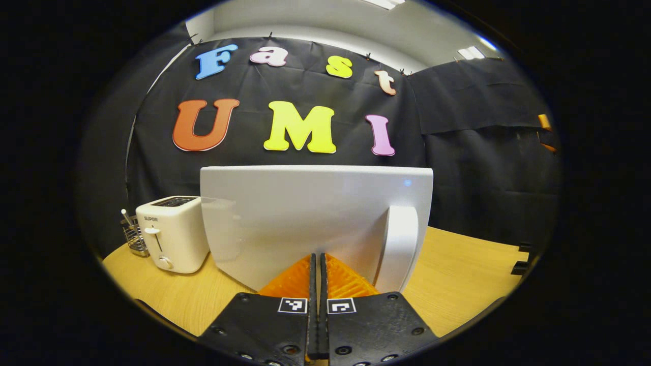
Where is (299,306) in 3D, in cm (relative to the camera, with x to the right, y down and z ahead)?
(-1.2, 7.1, 6.0)

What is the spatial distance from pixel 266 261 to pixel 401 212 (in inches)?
6.48

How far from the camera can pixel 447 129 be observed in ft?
2.609

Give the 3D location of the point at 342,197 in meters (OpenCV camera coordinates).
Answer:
(0.016, 0.013, 0.139)

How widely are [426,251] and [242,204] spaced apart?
502 mm

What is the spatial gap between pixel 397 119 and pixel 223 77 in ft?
3.574

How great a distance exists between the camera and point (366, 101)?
33.32 inches

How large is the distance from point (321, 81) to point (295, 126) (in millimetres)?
377

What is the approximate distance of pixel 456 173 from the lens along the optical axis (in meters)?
0.778

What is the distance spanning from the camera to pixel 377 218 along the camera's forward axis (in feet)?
0.440

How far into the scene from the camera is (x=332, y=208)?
14.2cm

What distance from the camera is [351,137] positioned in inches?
31.84

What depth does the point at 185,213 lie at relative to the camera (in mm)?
216

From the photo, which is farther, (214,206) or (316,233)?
(214,206)

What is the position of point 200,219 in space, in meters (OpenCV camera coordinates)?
(-0.273, 0.087, 0.278)

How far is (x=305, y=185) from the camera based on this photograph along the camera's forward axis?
14.6 centimetres

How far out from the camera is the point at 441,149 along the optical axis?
0.873 m

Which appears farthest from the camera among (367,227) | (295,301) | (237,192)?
(237,192)

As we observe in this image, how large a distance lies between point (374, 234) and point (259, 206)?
4.73 inches

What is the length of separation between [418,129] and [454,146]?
1.079ft

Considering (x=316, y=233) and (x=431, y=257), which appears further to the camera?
(x=431, y=257)

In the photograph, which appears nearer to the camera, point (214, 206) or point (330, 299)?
point (330, 299)

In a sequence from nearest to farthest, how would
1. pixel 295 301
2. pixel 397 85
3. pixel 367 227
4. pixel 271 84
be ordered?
pixel 295 301
pixel 367 227
pixel 271 84
pixel 397 85
